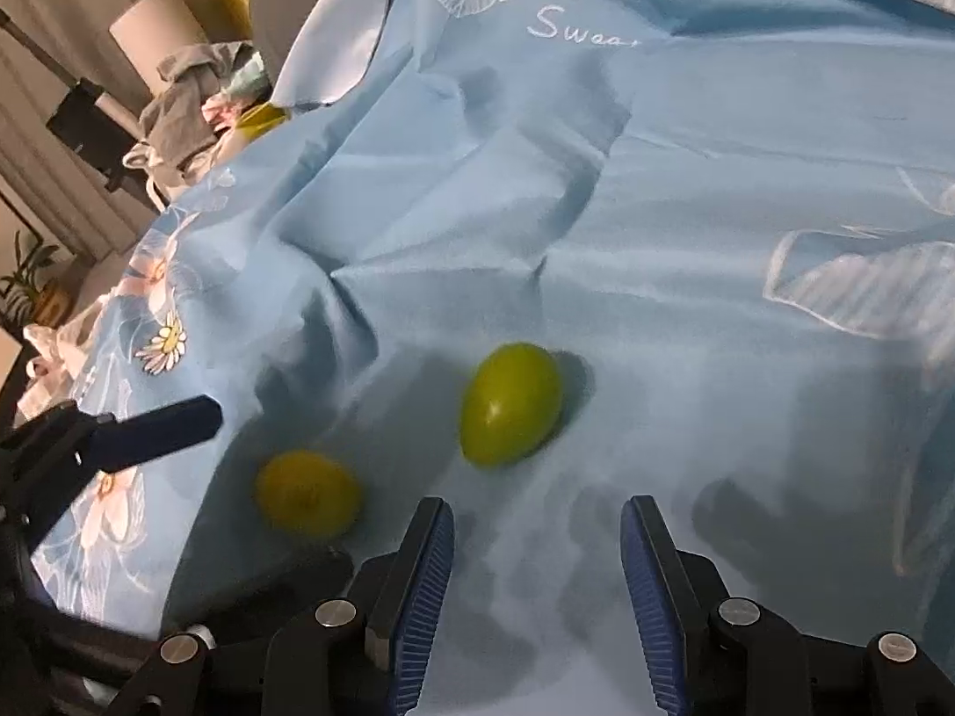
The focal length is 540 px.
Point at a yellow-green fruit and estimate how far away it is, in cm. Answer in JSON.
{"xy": [511, 406], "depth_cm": 17.5}
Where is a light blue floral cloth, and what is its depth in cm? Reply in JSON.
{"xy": [883, 283], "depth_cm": 15.3}
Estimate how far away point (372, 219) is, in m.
0.298
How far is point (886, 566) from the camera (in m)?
0.132
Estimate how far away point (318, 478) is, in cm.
18.1
